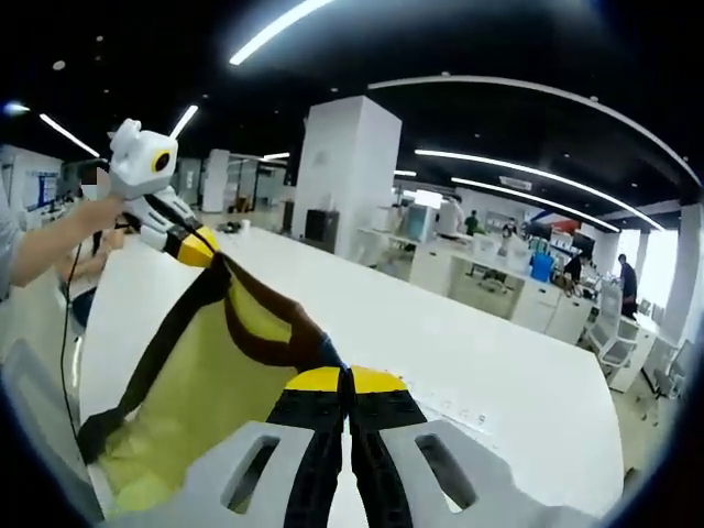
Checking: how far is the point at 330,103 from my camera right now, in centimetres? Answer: Around 277.7 cm.
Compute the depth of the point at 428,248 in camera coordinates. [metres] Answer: The depth is 2.238 m.
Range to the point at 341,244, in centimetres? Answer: Somewhere near 301.5 cm.
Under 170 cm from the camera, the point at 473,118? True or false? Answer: false
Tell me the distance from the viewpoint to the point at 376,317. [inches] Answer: About 27.1 in.
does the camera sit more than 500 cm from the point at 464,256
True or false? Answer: false
